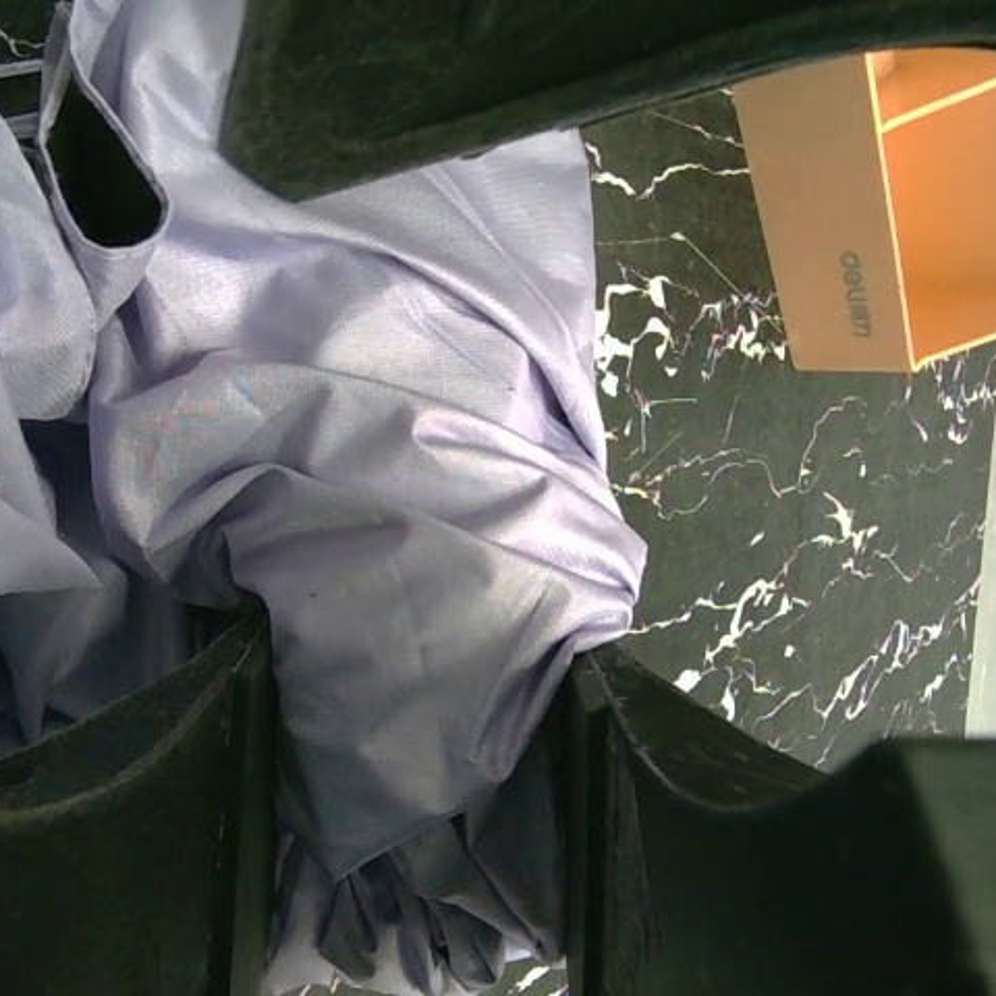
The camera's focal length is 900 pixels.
required lateral move for the fabric at 50,405 ... Left.
